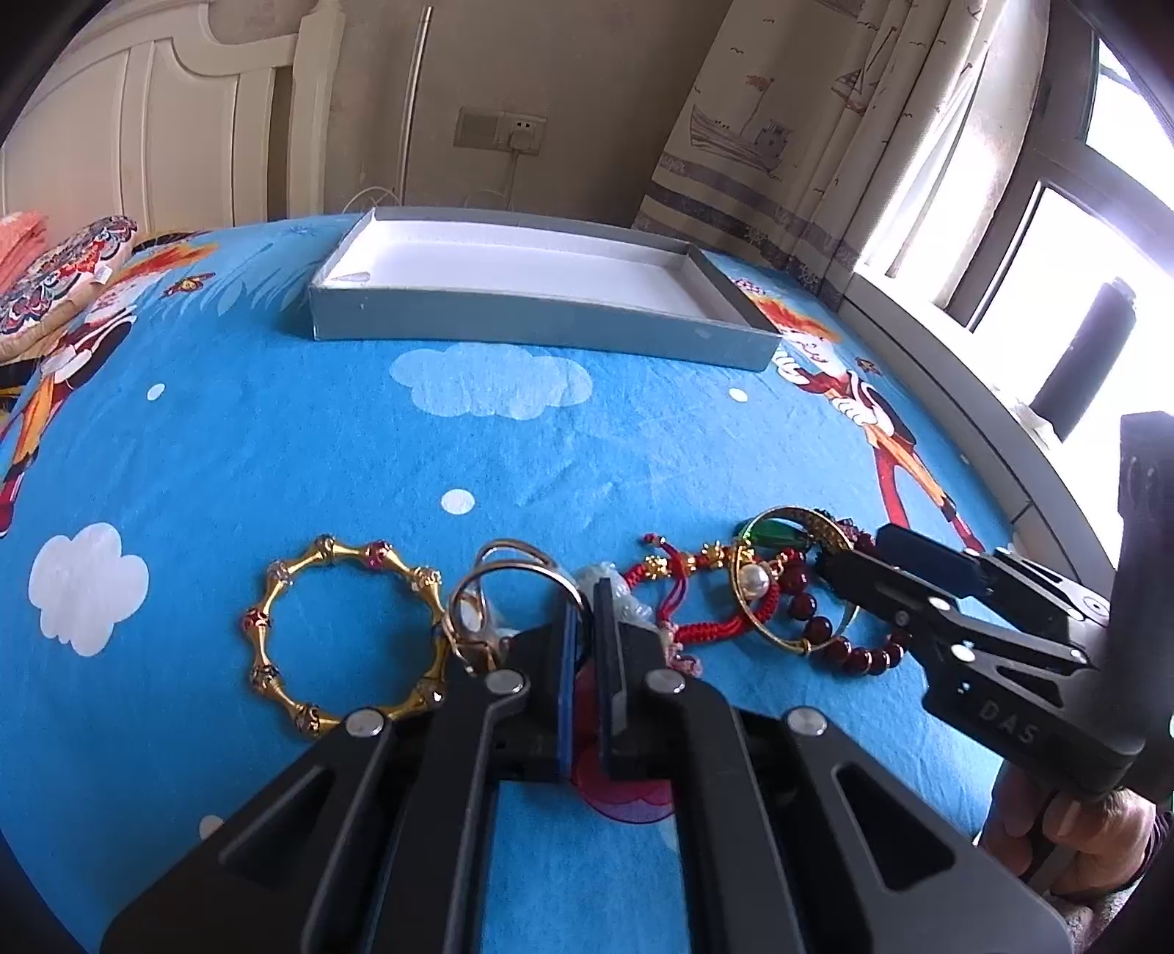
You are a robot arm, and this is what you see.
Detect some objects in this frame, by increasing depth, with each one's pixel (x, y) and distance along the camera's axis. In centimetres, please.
1. dark red bead bracelet: [838, 652], 14.8 cm
2. red braided bracelet: [678, 565], 16.1 cm
3. gray box tray: [405, 273], 27.0 cm
4. white wall socket: [476, 128], 66.3 cm

